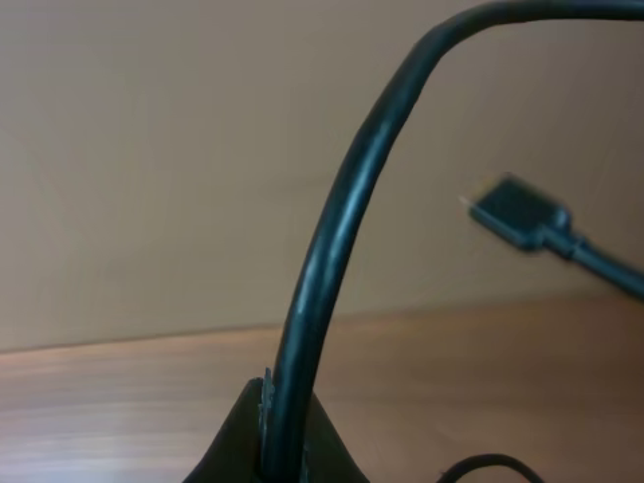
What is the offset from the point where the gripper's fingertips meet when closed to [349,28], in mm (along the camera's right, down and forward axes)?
(30, -195, 235)

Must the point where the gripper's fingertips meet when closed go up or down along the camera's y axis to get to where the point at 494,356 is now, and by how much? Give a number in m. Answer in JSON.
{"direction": "down", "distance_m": 0.092}

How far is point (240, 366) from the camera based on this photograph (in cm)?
54.1

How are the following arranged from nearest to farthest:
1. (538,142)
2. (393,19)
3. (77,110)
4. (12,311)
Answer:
(393,19)
(77,110)
(538,142)
(12,311)

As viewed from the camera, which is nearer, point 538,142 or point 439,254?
point 538,142

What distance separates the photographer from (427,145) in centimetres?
40.1

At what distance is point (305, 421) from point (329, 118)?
340 millimetres

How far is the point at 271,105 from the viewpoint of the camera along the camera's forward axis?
14.55 inches

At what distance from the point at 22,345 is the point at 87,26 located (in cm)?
52.0

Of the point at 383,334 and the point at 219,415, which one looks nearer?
the point at 219,415

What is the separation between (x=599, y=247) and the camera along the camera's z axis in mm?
492

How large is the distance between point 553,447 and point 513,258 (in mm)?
191

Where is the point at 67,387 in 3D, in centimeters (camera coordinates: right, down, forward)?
(-34.8, 20.0, 56.2)

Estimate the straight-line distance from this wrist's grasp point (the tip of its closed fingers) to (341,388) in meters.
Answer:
0.43

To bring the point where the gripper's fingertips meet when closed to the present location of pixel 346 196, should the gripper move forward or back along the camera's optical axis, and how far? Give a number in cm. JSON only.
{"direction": "back", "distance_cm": 2.1}

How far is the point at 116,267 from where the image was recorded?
1.656 ft

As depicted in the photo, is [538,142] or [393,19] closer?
[393,19]

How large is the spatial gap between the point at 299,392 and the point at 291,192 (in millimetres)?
377

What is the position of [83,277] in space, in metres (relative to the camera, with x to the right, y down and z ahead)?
(-0.297, 0.044, 0.515)

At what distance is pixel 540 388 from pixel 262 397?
46.8 centimetres

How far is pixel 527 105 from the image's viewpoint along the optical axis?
1.238 feet

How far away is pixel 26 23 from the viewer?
0.31 meters

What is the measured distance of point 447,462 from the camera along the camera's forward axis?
16.88 inches

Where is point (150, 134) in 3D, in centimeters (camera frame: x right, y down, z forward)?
(-15.6, -9.7, 38.3)

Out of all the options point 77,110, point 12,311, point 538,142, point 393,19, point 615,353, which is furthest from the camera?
point 12,311

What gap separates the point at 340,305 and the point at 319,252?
0.50 metres

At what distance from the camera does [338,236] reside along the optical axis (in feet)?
0.23
